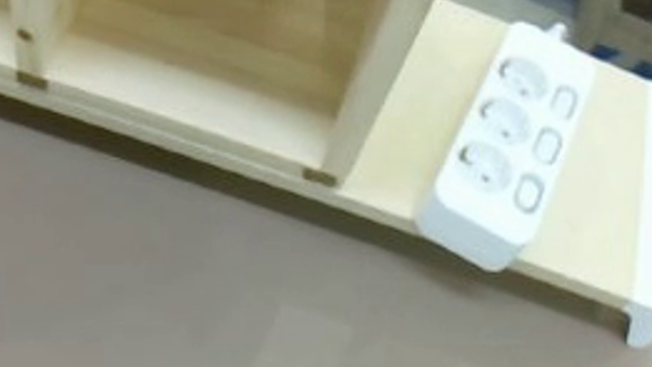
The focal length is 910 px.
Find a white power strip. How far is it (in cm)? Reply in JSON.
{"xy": [483, 208], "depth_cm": 53.1}
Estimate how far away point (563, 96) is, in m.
0.586
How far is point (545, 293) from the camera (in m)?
0.630
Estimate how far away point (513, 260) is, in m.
0.578
